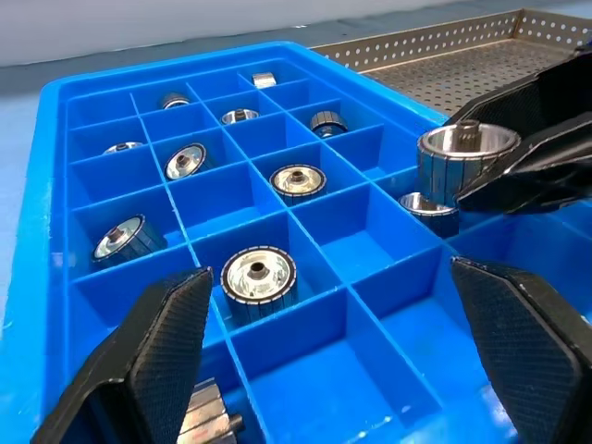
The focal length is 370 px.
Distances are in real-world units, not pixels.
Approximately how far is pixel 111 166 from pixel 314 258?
0.160 m

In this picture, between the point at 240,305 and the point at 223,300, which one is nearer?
the point at 240,305

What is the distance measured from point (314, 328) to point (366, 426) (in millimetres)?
42

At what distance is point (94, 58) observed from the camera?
1.772 feet

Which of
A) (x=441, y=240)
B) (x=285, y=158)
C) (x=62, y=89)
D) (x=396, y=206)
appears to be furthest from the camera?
(x=62, y=89)

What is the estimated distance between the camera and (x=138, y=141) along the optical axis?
0.932 feet

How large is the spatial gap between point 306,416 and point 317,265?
0.206ft

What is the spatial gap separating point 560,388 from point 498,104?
0.138m

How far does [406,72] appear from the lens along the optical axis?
0.464m

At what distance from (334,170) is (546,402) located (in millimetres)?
182

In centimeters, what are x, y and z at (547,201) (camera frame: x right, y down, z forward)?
(8.3, -0.7, 11.9)

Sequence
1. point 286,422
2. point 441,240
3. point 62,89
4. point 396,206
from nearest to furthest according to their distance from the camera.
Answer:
1. point 286,422
2. point 441,240
3. point 396,206
4. point 62,89

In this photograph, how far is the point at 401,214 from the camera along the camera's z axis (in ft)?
0.598

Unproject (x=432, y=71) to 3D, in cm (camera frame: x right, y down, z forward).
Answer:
(17.3, -19.5, 46.3)

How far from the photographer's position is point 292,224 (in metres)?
0.182

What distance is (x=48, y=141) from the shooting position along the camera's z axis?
0.207 m

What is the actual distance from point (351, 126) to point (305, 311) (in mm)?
189

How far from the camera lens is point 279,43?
36.7 centimetres

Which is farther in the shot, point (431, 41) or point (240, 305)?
point (431, 41)

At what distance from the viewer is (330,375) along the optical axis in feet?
0.504

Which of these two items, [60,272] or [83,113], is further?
[83,113]

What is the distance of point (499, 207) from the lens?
0.408ft

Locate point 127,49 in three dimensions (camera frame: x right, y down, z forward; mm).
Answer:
(-271, -279, 575)
